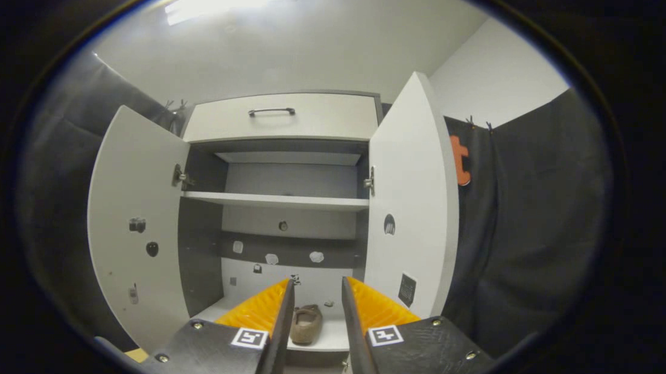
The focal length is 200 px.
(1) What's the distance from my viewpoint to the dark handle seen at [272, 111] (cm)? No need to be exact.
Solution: ~43 centimetres
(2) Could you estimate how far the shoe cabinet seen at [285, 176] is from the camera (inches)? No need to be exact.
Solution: ~27 inches
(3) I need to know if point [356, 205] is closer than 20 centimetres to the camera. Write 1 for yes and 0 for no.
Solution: 0
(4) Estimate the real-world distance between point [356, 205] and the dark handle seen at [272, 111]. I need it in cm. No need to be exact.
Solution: ~33 centimetres
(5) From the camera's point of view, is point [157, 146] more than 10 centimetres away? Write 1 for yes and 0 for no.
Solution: 1
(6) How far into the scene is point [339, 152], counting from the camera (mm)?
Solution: ~518 millimetres
